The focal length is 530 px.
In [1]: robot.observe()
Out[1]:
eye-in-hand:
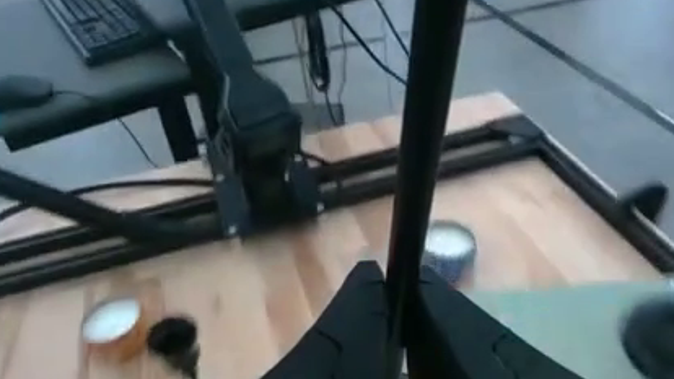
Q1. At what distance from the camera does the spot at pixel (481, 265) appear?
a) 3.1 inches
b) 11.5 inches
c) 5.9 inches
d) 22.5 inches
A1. d)

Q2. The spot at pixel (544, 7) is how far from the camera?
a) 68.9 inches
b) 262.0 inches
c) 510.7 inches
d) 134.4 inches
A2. d)

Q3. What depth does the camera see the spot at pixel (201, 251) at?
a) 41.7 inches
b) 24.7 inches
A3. b)

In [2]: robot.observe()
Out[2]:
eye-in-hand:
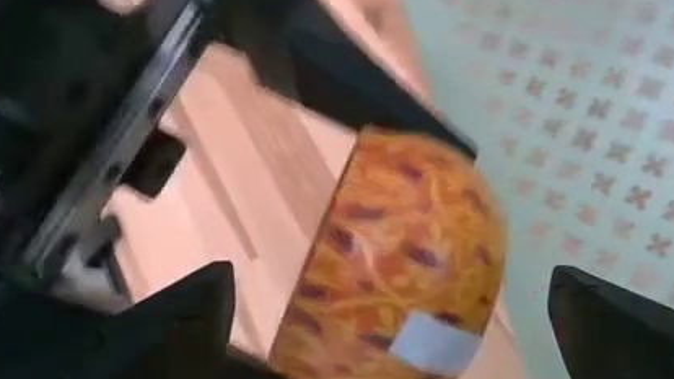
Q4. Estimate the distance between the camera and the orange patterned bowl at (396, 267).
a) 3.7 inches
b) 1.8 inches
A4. a)

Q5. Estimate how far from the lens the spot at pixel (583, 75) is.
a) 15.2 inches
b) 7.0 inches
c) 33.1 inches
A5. b)

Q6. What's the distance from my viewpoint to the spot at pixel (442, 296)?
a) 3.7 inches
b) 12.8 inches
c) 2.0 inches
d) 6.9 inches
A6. a)

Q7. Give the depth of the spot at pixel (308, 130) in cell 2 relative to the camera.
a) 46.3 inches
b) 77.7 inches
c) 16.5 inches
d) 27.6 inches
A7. c)

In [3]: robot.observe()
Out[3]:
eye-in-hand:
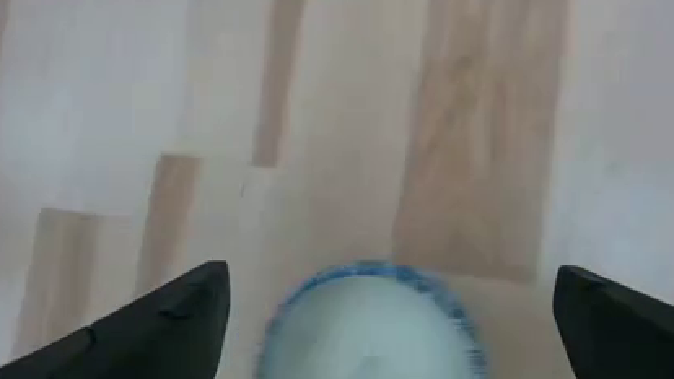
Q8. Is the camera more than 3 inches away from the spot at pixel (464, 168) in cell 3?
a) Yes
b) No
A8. a)

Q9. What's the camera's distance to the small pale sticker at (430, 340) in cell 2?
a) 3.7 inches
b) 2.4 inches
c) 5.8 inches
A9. a)

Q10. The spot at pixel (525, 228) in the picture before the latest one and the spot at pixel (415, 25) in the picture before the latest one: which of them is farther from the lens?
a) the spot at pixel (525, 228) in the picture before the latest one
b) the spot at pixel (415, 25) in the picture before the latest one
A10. b)

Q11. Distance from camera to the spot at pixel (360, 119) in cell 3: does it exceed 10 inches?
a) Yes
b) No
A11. b)

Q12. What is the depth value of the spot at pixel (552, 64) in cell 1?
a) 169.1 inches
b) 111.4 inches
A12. b)

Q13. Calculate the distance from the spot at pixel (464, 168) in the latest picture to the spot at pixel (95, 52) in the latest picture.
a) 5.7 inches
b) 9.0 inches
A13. a)

